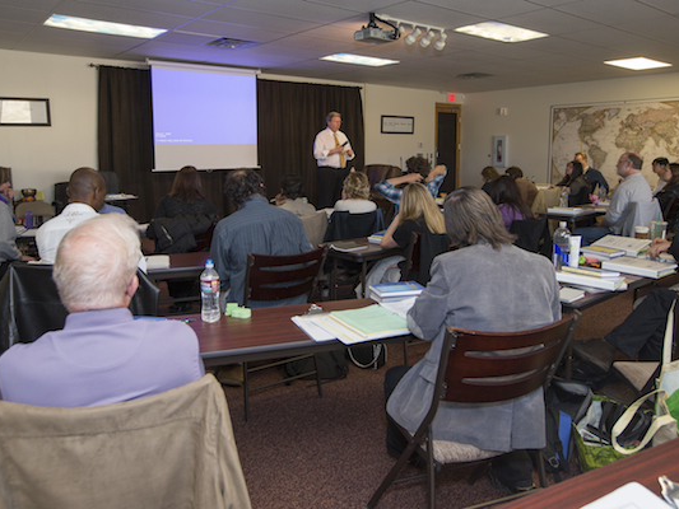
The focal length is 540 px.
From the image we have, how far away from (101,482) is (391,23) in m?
5.10

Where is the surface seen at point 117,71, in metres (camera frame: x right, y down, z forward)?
(-2.98, -2.46, 7.16)

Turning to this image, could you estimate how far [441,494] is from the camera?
2.15 m

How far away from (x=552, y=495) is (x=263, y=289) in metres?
1.96

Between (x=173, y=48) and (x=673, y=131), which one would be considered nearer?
(x=173, y=48)

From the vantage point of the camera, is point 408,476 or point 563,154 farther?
point 563,154

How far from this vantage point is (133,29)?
18.3ft

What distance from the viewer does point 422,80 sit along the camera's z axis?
952cm

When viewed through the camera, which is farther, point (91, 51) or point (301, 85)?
point (301, 85)

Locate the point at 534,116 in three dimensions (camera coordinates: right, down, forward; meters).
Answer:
(3.87, -2.75, 10.74)

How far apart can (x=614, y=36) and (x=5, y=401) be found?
6669 millimetres

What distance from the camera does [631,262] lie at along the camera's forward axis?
298cm

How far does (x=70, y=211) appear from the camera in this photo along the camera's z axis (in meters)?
2.65

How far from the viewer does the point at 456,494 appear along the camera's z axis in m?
2.16

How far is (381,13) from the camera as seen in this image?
4.92m

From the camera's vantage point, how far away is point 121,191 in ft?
24.3

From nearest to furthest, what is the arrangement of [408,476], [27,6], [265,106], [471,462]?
[471,462] → [408,476] → [27,6] → [265,106]

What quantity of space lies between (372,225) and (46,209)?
3.89 m

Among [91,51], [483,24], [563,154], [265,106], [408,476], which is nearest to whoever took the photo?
[408,476]

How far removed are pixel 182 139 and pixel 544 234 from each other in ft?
16.7

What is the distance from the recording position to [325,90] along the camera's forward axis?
369 inches

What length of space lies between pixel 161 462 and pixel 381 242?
2.85 metres

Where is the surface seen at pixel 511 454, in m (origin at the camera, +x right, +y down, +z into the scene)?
(0.65, 0.76, 2.05)
